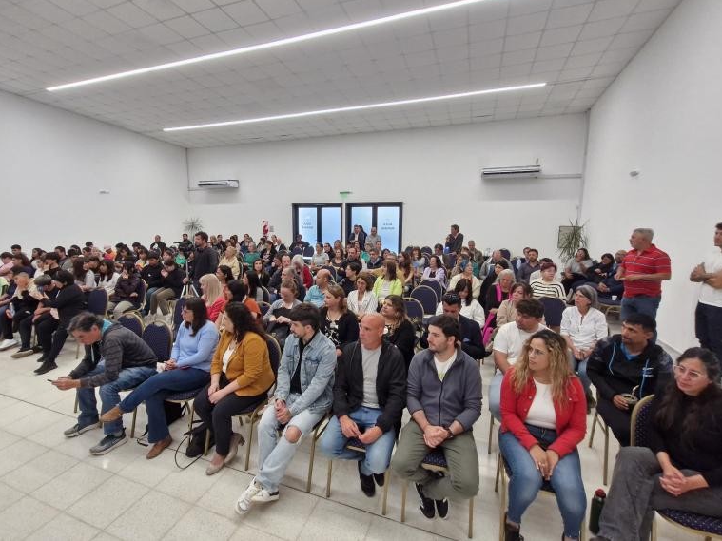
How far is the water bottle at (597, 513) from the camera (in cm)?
202.1
